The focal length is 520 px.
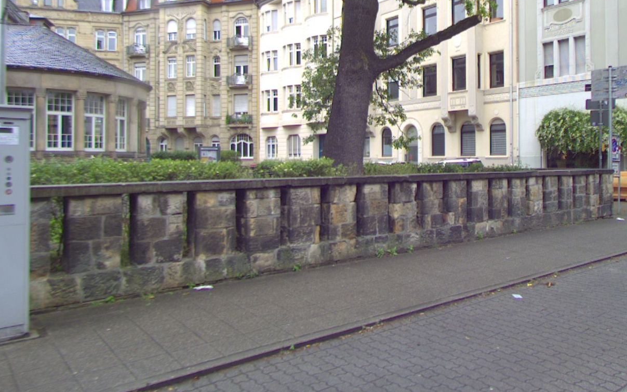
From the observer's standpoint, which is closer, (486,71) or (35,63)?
(35,63)

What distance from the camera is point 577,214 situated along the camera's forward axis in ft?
34.7

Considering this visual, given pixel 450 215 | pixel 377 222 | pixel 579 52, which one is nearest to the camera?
pixel 377 222

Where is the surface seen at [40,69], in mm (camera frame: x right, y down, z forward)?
(-11352, -5101, 22399)

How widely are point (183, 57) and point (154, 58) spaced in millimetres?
4414

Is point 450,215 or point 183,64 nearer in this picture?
point 450,215

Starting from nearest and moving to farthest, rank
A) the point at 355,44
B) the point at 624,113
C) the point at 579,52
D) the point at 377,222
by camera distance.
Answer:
1. the point at 377,222
2. the point at 355,44
3. the point at 624,113
4. the point at 579,52

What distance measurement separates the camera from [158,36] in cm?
5167

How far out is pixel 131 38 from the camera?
54.6 m

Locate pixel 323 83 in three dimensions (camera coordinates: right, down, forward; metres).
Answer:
(0.29, -2.98, 14.04)

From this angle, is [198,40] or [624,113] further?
[198,40]

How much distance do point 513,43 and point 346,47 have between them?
57.8 ft

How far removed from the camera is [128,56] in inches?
2148

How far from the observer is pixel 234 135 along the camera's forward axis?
167 feet

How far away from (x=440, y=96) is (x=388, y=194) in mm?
25240

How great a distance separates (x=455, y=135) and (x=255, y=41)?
25951 mm

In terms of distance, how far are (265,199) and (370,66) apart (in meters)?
7.43

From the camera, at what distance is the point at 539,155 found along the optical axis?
25673 mm

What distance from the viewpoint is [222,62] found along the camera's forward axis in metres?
50.5

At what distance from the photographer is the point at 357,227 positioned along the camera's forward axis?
7262mm

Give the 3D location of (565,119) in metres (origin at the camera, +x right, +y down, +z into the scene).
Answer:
(11.96, -3.43, 23.22)

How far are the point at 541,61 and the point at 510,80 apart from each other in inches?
79.6

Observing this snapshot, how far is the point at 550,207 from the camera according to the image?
9898mm
